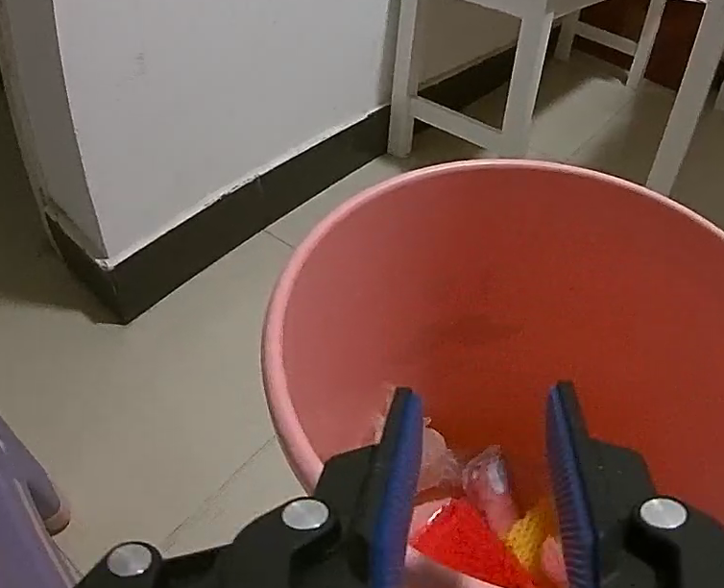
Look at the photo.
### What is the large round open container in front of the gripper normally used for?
Holding trash or other items

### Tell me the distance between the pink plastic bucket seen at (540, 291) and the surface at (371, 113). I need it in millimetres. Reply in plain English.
roughly 894 mm

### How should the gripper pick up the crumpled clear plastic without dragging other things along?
Pinch it gently and lift slowly

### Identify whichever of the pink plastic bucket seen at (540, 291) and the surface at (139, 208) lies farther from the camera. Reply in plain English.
The surface at (139, 208), by depth.

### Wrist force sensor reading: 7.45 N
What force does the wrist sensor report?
7.45 N

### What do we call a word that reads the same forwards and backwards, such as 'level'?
A word that reads the same in both directions is called a palindrome.

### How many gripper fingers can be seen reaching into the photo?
There are two gripper fingers.

